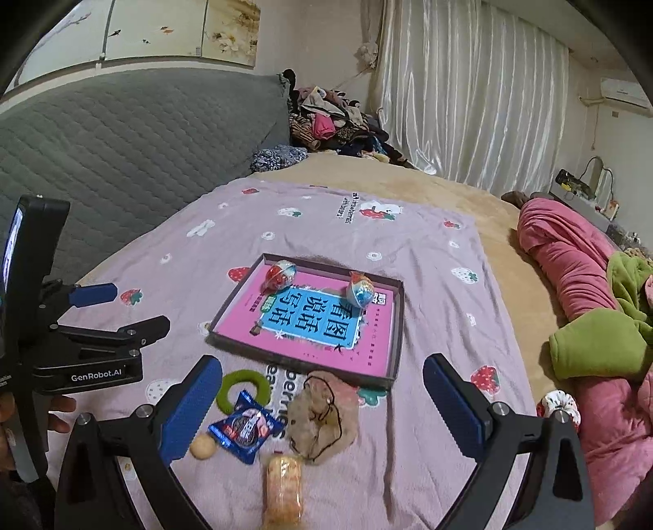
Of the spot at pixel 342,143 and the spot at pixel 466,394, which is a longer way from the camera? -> spot at pixel 342,143
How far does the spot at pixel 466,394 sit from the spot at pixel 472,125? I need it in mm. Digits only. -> 2753
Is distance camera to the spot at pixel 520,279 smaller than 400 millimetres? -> Nope
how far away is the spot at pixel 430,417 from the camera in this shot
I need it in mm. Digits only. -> 296
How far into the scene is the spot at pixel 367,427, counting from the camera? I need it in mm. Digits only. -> 291
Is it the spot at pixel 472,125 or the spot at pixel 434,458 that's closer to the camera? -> spot at pixel 434,458
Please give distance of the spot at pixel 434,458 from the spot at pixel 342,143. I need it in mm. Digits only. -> 1891
